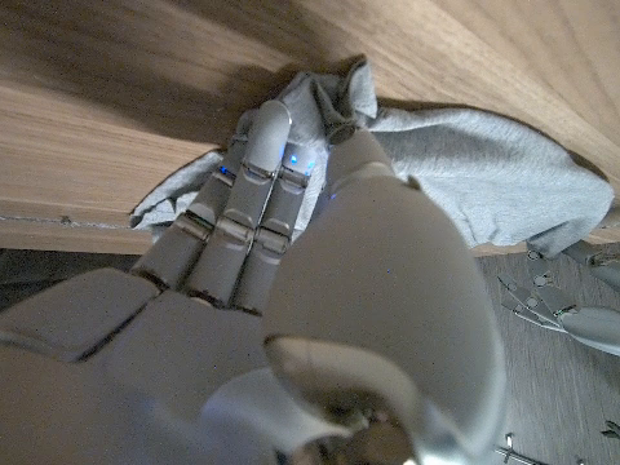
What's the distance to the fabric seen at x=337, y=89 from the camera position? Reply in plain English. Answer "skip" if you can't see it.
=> About 4.3 in.
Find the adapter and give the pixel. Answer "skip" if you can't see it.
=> skip
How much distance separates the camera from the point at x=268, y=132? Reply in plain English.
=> I'd say 4.3 in.
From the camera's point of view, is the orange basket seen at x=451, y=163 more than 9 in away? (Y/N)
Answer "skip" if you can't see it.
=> skip
